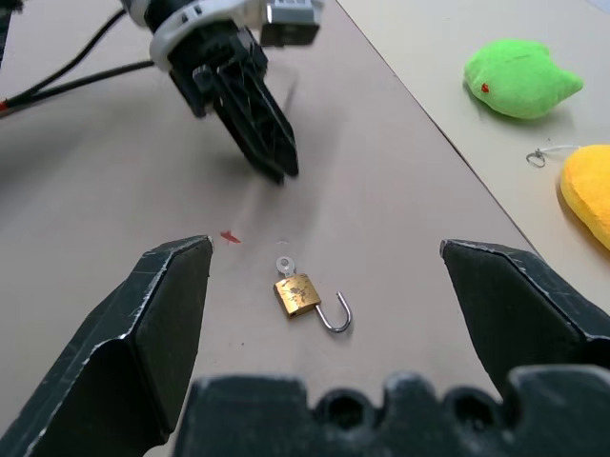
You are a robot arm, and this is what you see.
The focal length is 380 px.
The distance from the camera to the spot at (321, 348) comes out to 223 mm.
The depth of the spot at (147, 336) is 61 mm.
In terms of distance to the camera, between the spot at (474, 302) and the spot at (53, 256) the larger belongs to the spot at (53, 256).
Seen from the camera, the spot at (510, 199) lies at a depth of 302 mm.
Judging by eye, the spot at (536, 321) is 67 mm from the camera.
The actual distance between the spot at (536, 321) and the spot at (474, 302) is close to 22 mm.
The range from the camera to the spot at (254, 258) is 255 mm.
